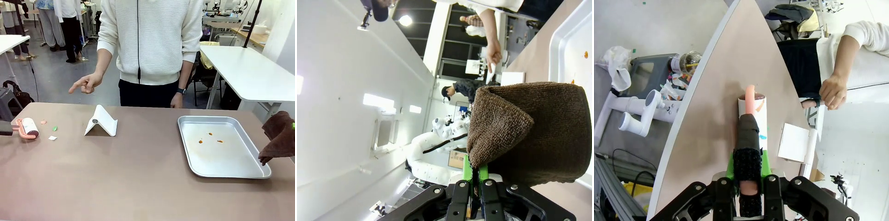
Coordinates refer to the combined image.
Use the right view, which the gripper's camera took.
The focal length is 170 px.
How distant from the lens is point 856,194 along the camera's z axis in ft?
9.887

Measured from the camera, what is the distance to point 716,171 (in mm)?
237

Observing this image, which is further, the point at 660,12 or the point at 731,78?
the point at 660,12

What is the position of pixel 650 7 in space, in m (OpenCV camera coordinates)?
(-0.634, -0.746, 0.803)

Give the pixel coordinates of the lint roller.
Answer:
(753, 115)

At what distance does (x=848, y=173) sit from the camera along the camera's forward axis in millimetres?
3336

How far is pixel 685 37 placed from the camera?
1.122 metres

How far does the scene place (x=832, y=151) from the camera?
12.371 ft

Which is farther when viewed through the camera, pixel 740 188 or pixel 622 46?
pixel 622 46

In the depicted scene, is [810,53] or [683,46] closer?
[810,53]

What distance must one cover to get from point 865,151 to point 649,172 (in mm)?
4258

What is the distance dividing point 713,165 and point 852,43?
23.84 inches

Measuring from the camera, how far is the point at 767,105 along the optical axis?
1.199 feet

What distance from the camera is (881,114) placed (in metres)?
2.756

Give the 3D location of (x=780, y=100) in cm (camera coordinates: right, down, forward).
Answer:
(9.6, -5.1, 43.7)

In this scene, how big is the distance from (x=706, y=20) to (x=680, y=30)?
32.1 centimetres

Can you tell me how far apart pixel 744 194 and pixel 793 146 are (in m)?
0.387

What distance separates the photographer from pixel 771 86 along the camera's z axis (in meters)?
0.376
